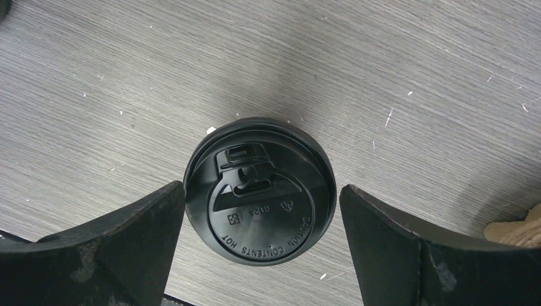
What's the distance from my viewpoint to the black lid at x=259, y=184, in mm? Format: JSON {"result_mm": 146}
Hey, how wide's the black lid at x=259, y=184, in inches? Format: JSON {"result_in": 3.2}
